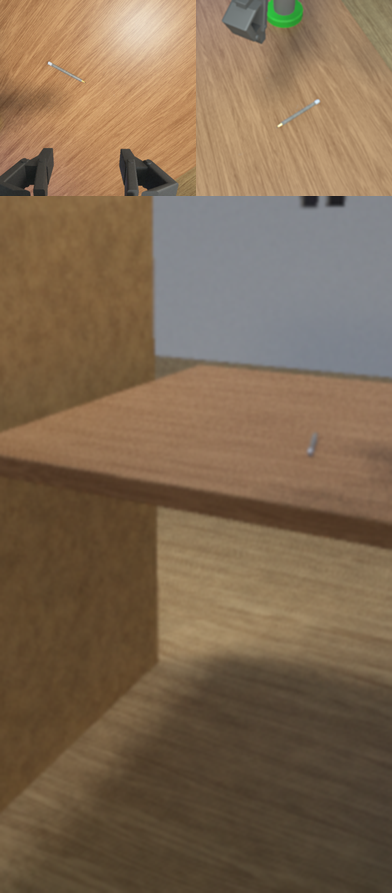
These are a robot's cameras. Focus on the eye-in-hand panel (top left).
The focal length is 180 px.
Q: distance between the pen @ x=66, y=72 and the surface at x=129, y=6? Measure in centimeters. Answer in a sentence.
Taking depth into account, the pen @ x=66, y=72 and the surface at x=129, y=6 are 19.8 cm apart.
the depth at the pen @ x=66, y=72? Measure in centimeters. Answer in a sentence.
Seen from the camera, the pen @ x=66, y=72 lies at a depth of 42.5 cm.
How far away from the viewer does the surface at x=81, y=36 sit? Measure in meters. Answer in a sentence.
The range from the camera to the surface at x=81, y=36 is 0.403 m.
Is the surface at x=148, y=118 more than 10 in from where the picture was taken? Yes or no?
Yes.
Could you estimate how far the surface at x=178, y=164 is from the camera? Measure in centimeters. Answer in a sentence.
The surface at x=178, y=164 is at a depth of 54.9 cm.
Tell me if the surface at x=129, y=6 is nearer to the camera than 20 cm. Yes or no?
No.
